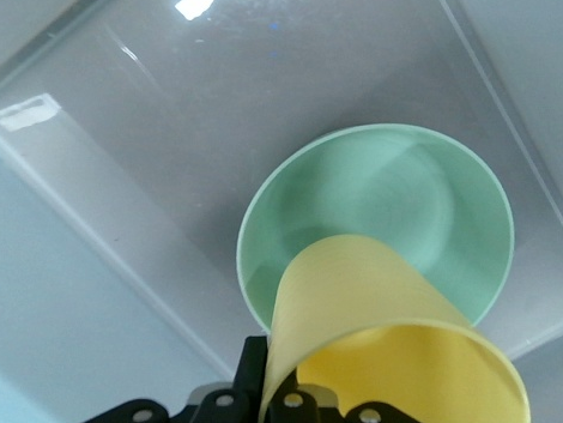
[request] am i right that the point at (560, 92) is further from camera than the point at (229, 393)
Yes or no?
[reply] yes
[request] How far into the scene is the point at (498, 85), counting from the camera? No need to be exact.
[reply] 217 millimeters
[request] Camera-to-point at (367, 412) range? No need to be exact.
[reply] 111 millimeters
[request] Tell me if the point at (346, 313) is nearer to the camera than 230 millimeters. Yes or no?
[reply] yes
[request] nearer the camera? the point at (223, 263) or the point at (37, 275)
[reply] the point at (37, 275)
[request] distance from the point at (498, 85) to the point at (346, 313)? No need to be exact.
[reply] 151 millimeters
